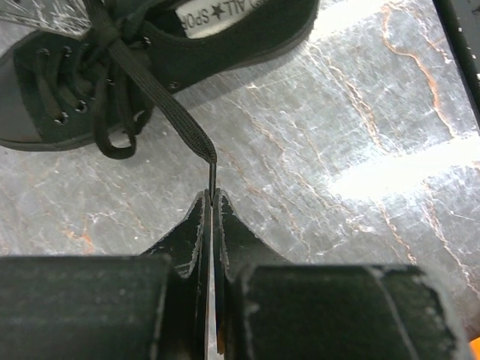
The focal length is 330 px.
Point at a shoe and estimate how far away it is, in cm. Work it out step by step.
Position in the image: (57, 92)
Opposite edges: (3, 56), (281, 54)
Span in the image = sqrt((281 - 3)^2 + (56 - 54)^2) = 278 px
Actual span: about 19.2 cm
Distance from the camera = focal length * actual span / span in the image = 330 * 19.2 / 278 = 22.8 cm
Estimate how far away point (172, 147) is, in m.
0.254
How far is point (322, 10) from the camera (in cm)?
22.2
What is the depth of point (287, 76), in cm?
23.1
